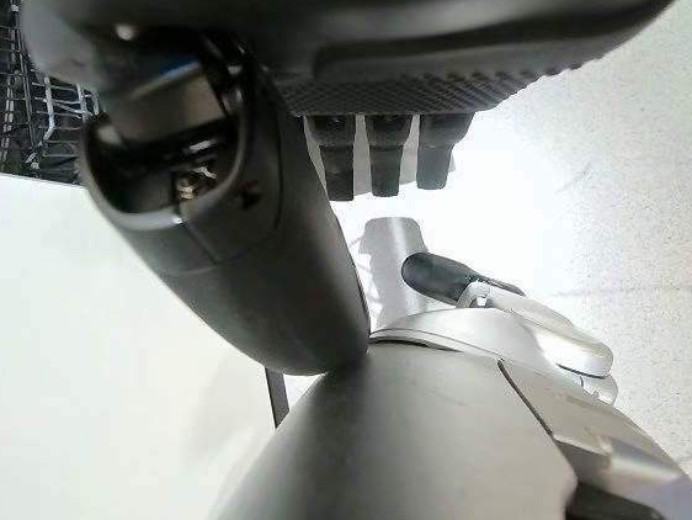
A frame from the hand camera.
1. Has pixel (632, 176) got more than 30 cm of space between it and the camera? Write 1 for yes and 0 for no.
1
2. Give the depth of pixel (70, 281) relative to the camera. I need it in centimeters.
35.7 cm
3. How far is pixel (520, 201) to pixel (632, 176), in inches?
6.2 in
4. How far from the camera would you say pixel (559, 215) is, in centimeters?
56.5 cm
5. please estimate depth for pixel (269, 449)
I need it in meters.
0.081 m
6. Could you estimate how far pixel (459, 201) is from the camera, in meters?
0.606 m
